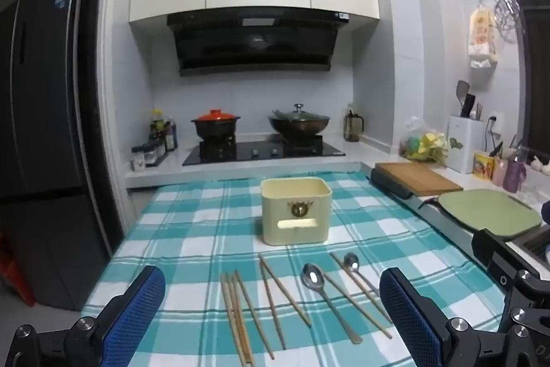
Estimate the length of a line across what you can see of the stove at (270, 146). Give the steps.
Physical size ≈ 69.5 cm
Opposite edges: (191, 152), (326, 143)
Size in pixels = sqrt((326 - 191)^2 + (152 - 143)^2) = 135 px
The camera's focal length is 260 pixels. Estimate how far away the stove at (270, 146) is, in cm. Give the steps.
Depth = focal length * physical size / size in pixels = 260 * 69.5 / 135 = 133.9 cm
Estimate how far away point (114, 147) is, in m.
0.868
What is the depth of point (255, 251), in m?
0.580
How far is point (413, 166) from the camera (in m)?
0.918
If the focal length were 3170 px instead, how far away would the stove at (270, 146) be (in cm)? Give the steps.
Depth = focal length * physical size / size in pixels = 3170 * 69.5 / 135 = 1632.0 cm
